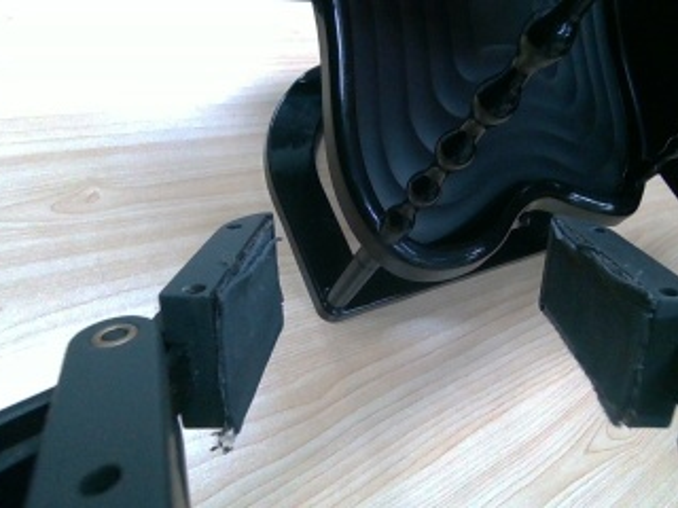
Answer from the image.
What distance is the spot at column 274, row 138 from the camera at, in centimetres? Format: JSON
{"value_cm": 37.7}
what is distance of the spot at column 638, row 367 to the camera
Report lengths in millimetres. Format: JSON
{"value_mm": 72}
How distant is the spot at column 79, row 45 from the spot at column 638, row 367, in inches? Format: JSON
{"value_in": 16.7}
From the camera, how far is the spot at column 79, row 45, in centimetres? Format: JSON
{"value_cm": 36.8}
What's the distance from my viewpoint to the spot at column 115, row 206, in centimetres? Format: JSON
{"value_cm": 31.8}
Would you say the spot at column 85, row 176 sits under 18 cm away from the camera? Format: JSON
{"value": false}
